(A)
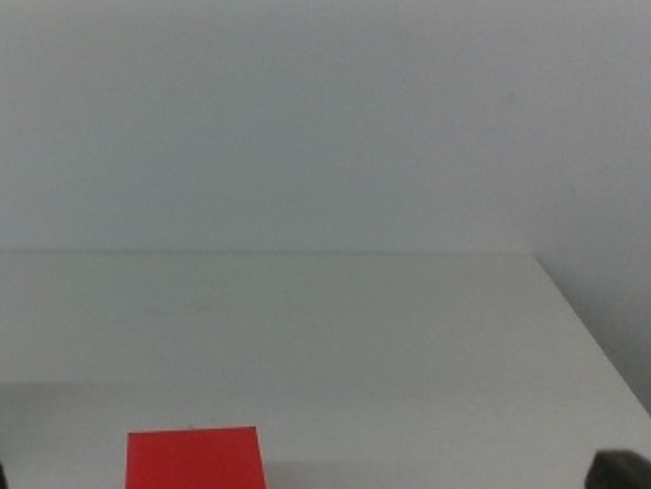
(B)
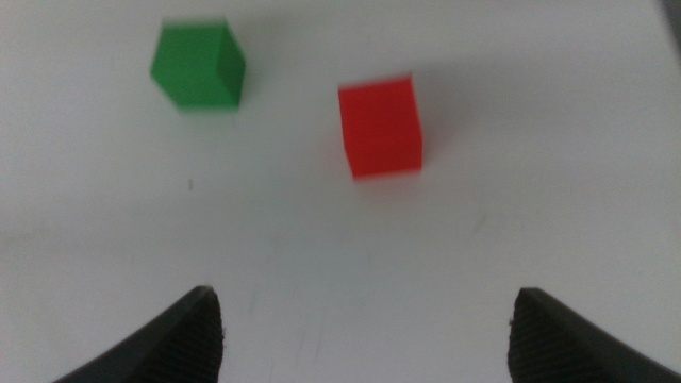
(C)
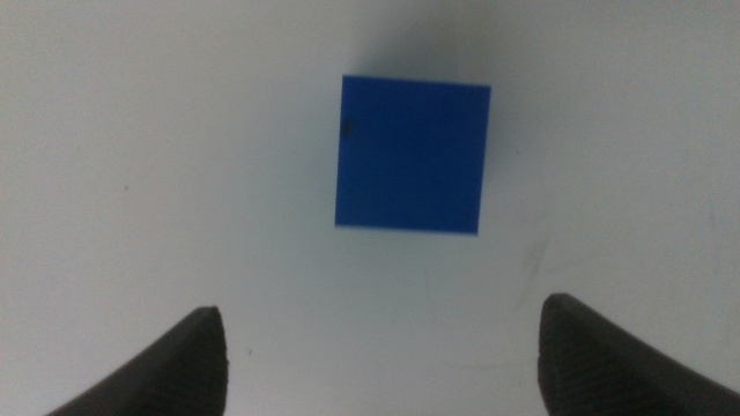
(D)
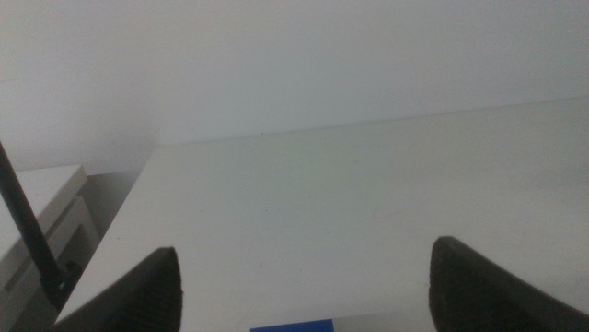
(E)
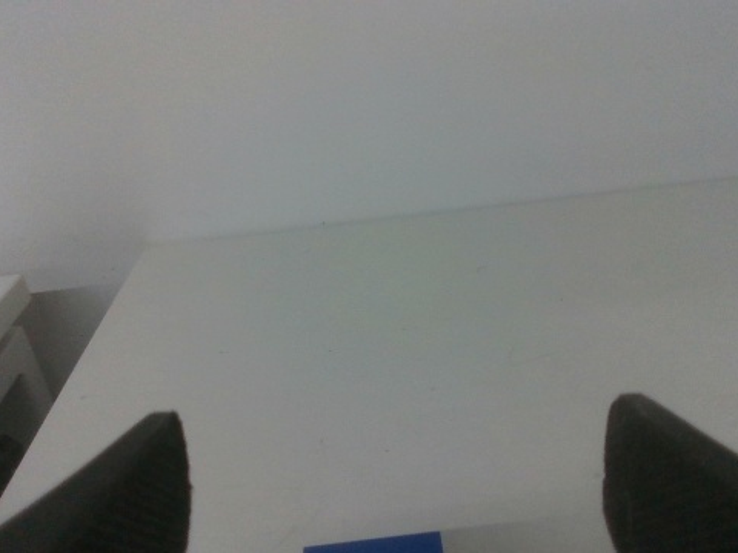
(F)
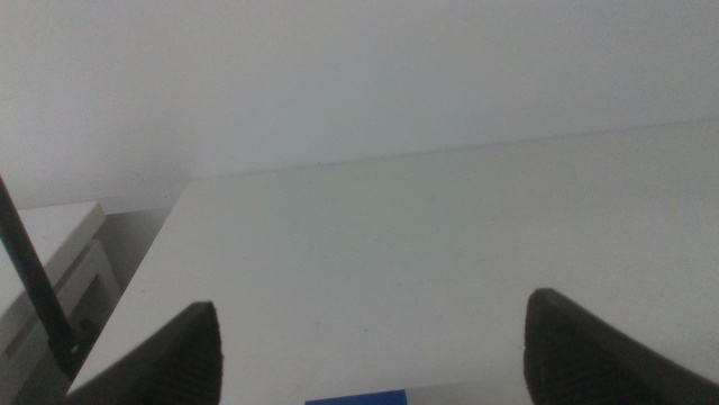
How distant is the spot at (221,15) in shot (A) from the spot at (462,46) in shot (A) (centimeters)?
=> Around 15.5 cm.
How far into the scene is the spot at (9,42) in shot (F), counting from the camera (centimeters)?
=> It's 57.5 cm away.
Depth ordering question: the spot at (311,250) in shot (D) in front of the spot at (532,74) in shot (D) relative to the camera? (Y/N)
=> Y
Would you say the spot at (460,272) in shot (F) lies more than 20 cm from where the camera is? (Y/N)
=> Y
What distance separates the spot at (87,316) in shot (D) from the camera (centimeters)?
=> Depth: 8.1 cm.
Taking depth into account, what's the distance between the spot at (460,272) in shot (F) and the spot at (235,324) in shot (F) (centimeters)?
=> roughly 18.6 cm
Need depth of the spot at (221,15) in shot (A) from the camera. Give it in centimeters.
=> The spot at (221,15) in shot (A) sits about 59.2 cm away.
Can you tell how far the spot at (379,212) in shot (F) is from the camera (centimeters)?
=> Depth: 53.1 cm.
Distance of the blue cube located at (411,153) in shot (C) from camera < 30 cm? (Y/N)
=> Y
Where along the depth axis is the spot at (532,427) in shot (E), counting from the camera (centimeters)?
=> The depth is 37.4 cm.
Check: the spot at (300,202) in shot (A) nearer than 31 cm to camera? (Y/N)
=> N
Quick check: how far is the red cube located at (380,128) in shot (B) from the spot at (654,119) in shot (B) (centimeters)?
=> Around 19.3 cm.
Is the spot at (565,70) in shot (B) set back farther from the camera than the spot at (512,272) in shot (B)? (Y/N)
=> Y
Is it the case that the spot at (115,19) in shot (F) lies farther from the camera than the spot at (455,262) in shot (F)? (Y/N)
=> Y
